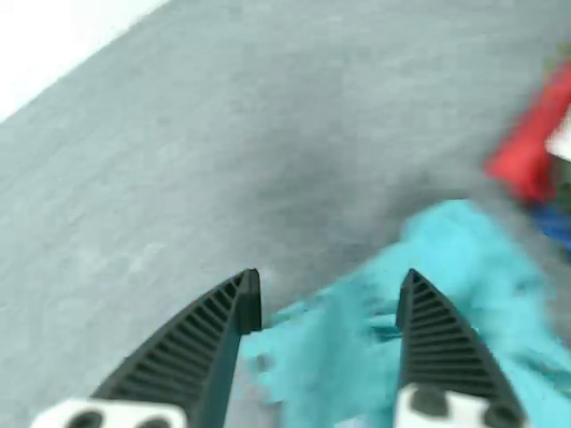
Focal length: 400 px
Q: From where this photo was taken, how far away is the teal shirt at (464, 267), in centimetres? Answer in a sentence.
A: The range from the camera to the teal shirt at (464, 267) is 23.0 centimetres.
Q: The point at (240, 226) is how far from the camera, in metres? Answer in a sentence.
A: The range from the camera to the point at (240, 226) is 0.270 metres.
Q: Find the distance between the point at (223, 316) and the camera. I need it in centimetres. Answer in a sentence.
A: The point at (223, 316) has a depth from the camera of 10.6 centimetres.
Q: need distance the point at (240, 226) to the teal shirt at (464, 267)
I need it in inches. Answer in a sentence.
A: In the real scene, the point at (240, 226) and the teal shirt at (464, 267) are separated by 5.5 inches, point to point.
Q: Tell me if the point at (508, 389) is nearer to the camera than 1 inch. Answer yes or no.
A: no
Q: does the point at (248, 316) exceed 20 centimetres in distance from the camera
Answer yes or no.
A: no
